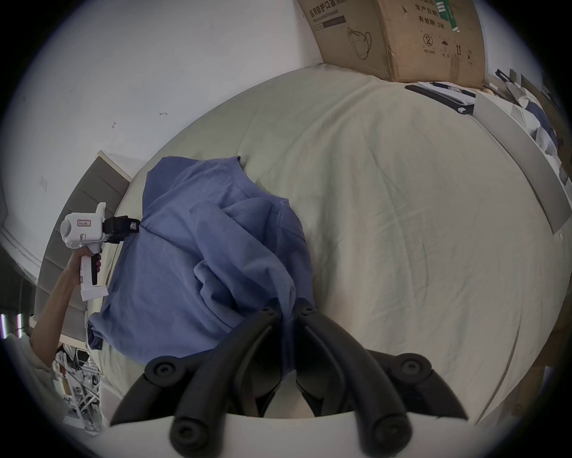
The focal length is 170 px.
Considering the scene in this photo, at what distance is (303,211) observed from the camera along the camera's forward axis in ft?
0.548

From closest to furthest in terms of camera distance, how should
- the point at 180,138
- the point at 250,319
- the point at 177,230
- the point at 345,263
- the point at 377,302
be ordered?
the point at 250,319
the point at 377,302
the point at 345,263
the point at 177,230
the point at 180,138

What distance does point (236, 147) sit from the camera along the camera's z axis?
0.297 metres

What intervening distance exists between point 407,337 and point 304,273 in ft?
0.313

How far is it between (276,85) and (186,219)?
24.30 inches

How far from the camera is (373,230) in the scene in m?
0.133

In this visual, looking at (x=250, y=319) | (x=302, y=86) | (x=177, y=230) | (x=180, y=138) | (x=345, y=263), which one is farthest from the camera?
(x=180, y=138)

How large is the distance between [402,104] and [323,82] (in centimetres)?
27.8

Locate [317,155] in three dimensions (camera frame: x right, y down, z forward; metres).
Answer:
(0.040, -0.093, 0.200)

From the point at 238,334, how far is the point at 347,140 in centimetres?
23.5

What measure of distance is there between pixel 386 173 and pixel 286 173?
116 mm

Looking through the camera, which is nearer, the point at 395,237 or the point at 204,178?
the point at 395,237

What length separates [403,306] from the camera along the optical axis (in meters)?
0.097

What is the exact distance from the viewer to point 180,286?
0.602 feet

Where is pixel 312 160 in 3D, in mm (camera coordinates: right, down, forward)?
(34, -85, 198)

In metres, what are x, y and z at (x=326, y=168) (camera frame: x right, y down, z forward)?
(0.047, -0.070, 0.185)

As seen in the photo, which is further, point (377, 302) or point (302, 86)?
point (302, 86)

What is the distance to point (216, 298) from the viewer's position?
145mm

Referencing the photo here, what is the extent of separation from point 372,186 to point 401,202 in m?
0.033

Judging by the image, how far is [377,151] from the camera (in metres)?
0.173

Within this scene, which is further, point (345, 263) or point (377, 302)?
point (345, 263)

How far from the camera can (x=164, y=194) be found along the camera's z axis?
27.8 cm

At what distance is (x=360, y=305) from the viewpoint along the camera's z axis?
0.363ft
